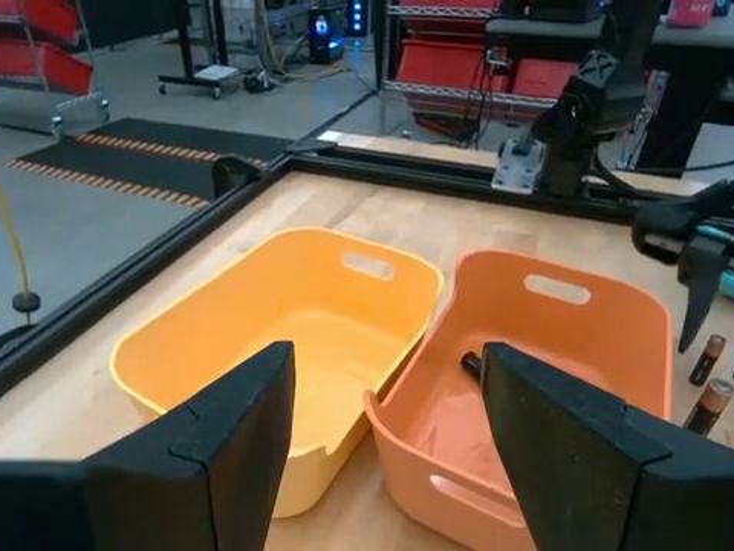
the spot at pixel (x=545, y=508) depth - 83 mm
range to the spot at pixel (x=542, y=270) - 370 mm
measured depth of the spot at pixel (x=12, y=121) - 3488 mm
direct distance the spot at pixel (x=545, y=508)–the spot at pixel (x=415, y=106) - 2910 mm
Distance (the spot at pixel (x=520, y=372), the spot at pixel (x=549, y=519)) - 24 mm
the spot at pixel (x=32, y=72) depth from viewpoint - 3262 mm
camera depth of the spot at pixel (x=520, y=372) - 90 mm
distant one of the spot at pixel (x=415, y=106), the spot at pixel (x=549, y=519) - the spot at pixel (x=415, y=106)
